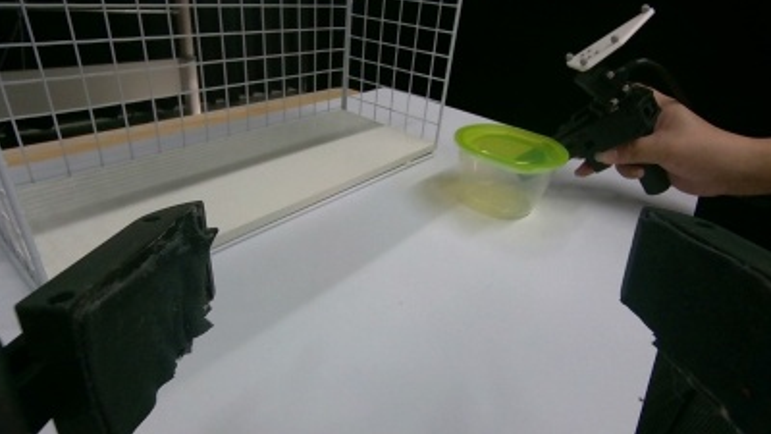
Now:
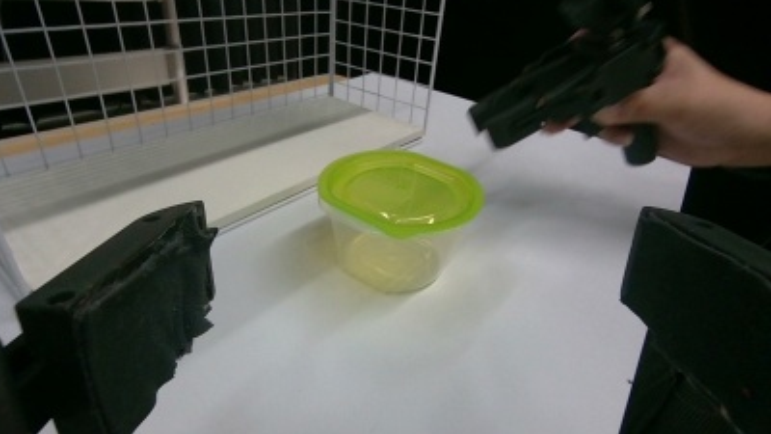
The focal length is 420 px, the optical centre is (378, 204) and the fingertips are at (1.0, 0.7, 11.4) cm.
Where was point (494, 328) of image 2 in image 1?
[502, 340]
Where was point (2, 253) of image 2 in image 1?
[31, 257]
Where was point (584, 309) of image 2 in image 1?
[596, 323]
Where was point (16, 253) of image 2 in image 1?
[43, 257]
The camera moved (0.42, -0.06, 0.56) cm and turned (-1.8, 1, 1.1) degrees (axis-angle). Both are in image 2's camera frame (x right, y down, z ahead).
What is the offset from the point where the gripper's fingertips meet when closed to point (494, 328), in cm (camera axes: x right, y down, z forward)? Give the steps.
Match in image 1: (502, 340)
Lens distortion: small
Without the rotation = (502, 340) rotated by (1.8, -1, -1.1) degrees = (495, 323)
Parallax in y = 323 - 328 = -5 px, too small to triangulate
Depth by eye ≈ 25.6 cm
Right of the camera = (x - centre x) · depth / focal length = (494 - 378) · 25.6 / 420 = 7.1 cm
Down from the camera = (y - centre y) · depth / focal length = (328 - 204) · 25.6 / 420 = 7.6 cm
Offset = (right, down, depth) - fingertips = (7.1, 7.6, 25.6) - (1.0, 0.7, 11.4) = (6.1, 6.9, 14.2) cm
Between the fingers? no
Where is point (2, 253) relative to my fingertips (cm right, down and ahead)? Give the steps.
Match in image 1: (31, 257)
Lens distortion: small
Without the rotation = (31, 257) rotated by (1.8, -1, -1.1) degrees = (21, 251)
Parallax in x = 21 - 2 = 19 px
Pixels from centre = 21 - 378 = -357 px
Depth = (focal length · move right - pixels from centre · move ahead) / parallax = (420 · 0.42 - (-357) · 0.56) / 19 = (176.4 - (-199.92)) / 19 = 376.32 / 19 = 19.8 cm
Right of the camera ≈ -17.9 cm
Down from the camera ≈ 2.3 cm
Offset = (right, down, depth) - fingertips = (-17.9, 2.3, 19.8) - (1.0, 0.7, 11.4) = (-18.9, 1.6, 8.4) cm
Between the fingers? no
